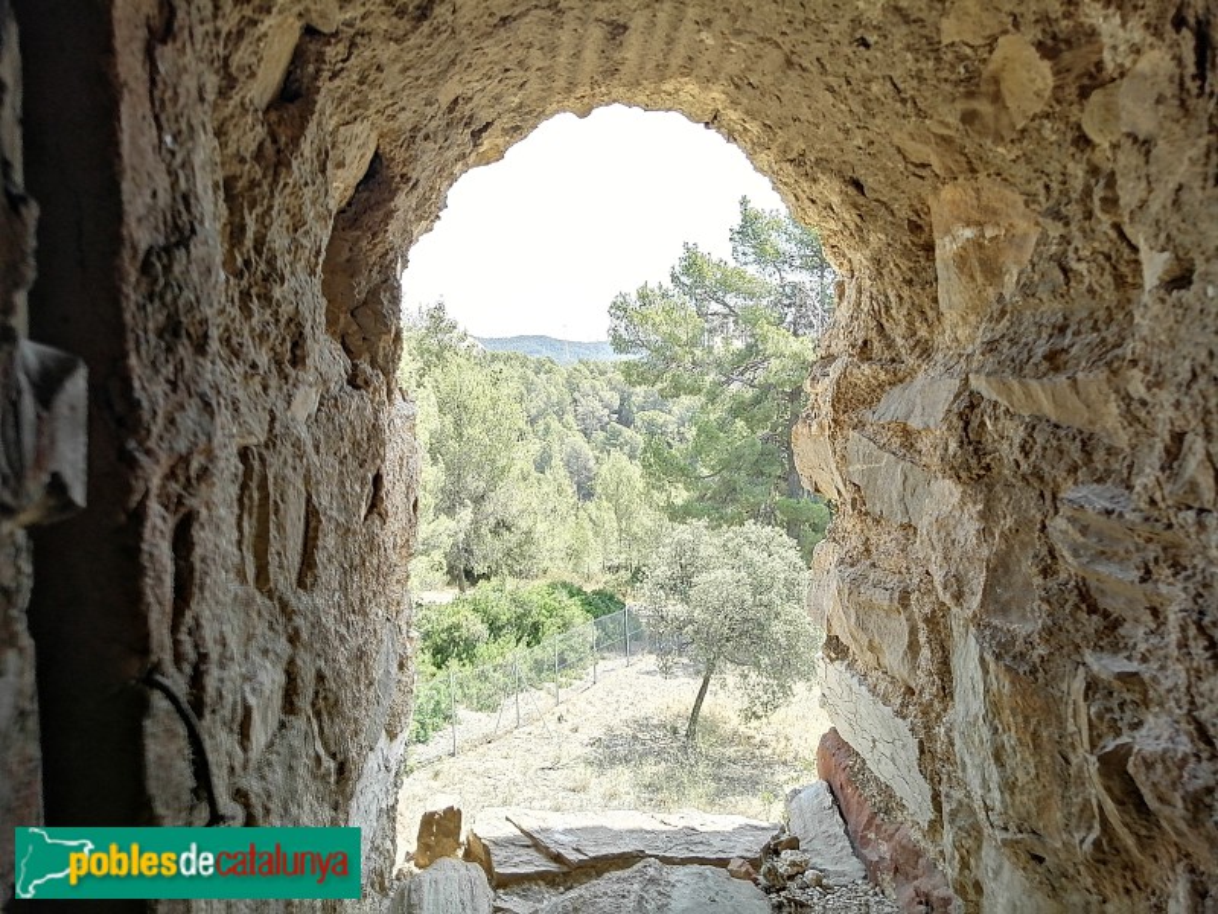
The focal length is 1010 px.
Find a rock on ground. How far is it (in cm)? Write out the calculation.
Position in the image: (822, 835)
Endpoints: (801, 791), (848, 884)
Size in the image = √((848 − 801)² + (884 − 791)²) = 104 px
Physical size ≈ 18.0 cm
Depth = focal length × physical size / size in the image = 1010 × 18.0 / 104 = 174.8 cm
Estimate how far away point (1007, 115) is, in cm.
116.9
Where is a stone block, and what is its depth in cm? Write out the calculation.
Position in the image: (877, 738)
Endpoints: (824, 664), (932, 815)
Size in the image = √((932 − 824)² + (815 − 664)²) = 186 px
Physical size ≈ 28.3 cm
Depth = focal length × physical size / size in the image = 1010 × 28.3 / 186 = 153.7 cm
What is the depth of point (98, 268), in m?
0.90
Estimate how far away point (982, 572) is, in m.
1.21
